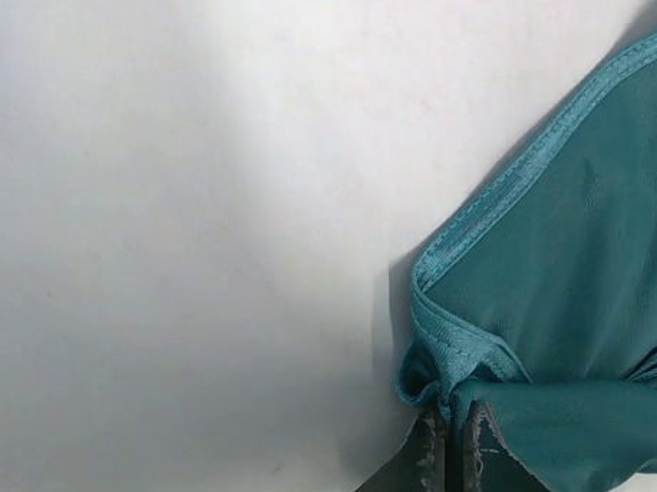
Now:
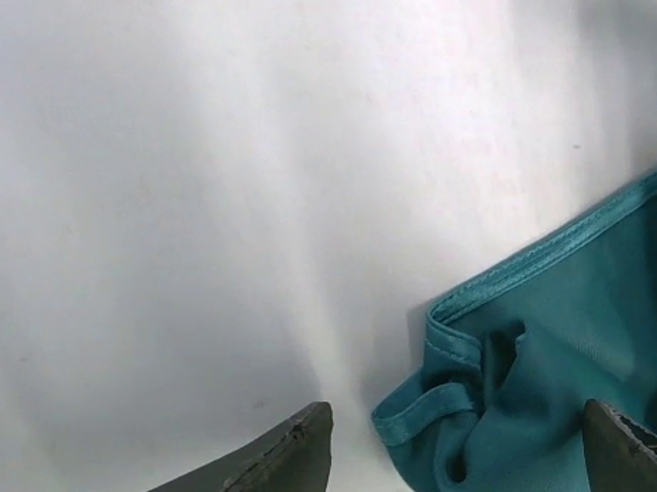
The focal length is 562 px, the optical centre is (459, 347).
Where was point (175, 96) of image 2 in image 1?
[190, 116]
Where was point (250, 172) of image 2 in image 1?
[277, 216]
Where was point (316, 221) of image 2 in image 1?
[345, 270]
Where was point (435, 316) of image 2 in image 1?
moved
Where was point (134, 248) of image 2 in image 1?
[130, 328]
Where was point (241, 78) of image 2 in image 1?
[275, 89]
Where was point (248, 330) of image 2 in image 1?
[263, 405]
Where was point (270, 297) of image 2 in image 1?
[289, 364]
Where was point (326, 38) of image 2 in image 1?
[378, 35]
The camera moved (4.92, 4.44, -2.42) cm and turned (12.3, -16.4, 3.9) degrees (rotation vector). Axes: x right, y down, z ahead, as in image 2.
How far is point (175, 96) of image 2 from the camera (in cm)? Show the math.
In image 1: (190, 116)
Lens distortion: small
Without the rotation = (190, 116) rotated by (-12.3, 16.4, -3.9) degrees = (369, 272)
Disparity in x = 369 - 175 = 194 px
Pixels from centre = 369 - 459 = -90 px
Depth = (focal length · move right - pixels from centre · move ahead) / disparity = (562 · 4.92 - (-90) · (-2.42)) / 194 = (2765.04 - 217.8) / 194 = 2547.24 / 194 = 13.1 cm
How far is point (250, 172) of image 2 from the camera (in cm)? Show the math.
In image 1: (277, 216)
Lens distortion: small
Without the rotation = (277, 216) rotated by (-12.3, 16.4, -3.9) degrees = (443, 349)
Disparity in x = 443 - 250 = 193 px
Pixels from centre = 443 - 459 = -16 px
Depth = (focal length · move right - pixels from centre · move ahead) / disparity = (562 · 4.92 - (-16) · (-2.42)) / 193 = (2765.04 - 38.72) / 193 = 2726.32 / 193 = 14.1 cm
